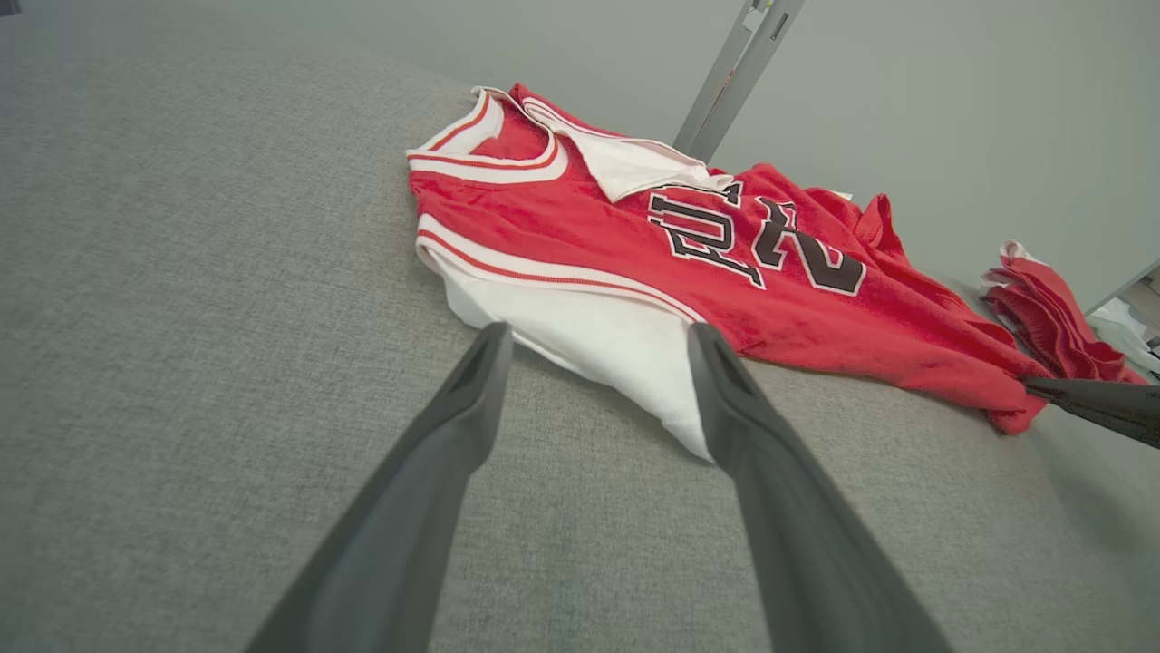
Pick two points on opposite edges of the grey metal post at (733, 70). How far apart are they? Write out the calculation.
Actual span: about 7.1 cm
Edges: (716, 60), (756, 84)
Span in pixels = sqrt((756 - 716)^2 + (84 - 60)^2) = 47 px
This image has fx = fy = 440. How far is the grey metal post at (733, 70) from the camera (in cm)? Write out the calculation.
Distance = focal length * actual span / span in pixels = 440 * 7.1 / 47 = 66.5 cm
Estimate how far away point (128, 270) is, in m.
0.150
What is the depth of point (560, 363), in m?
0.183
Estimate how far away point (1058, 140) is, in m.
0.711
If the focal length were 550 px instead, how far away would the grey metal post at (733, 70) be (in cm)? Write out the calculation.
Distance = focal length * actual span / span in pixels = 550 * 7.1 / 47 = 83.1 cm
